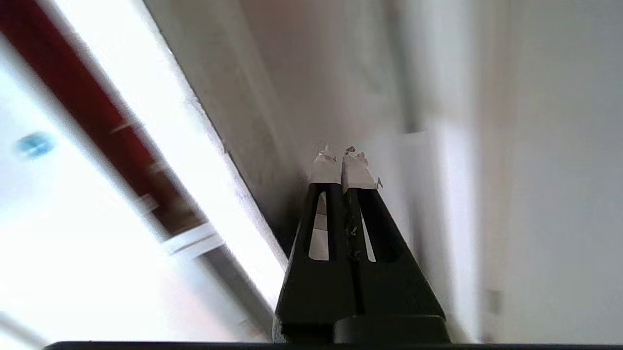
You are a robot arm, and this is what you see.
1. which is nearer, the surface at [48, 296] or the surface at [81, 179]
The surface at [81, 179], I think.
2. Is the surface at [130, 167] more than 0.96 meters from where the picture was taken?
No
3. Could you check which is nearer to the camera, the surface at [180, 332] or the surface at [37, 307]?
The surface at [37, 307] is the nearer one.
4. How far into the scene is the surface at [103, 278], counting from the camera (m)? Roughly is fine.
It's about 0.98 meters away.
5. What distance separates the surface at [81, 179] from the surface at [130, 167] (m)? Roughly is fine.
About 0.26 meters, straight-line.
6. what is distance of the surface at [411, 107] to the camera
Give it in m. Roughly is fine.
About 0.67 meters.
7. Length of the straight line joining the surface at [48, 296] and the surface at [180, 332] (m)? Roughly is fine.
The distance is about 0.44 meters.
